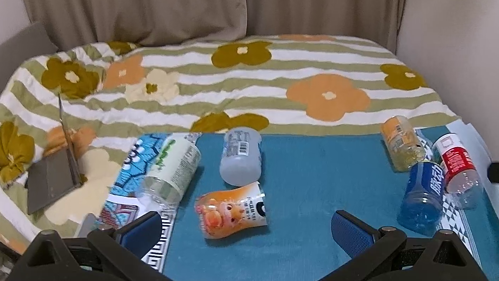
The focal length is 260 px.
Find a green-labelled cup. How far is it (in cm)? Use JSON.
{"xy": [173, 169], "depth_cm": 36.1}
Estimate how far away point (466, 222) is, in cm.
30.4
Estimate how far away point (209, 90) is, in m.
0.969
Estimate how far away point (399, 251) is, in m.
0.083
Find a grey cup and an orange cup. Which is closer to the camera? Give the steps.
Grey cup: pixel (241, 160), depth: about 36.7 cm
Orange cup: pixel (232, 214), depth: about 31.1 cm
Comparison: 31.1 < 36.7
Answer: orange cup
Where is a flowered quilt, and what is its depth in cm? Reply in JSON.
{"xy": [287, 73], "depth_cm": 98.3}
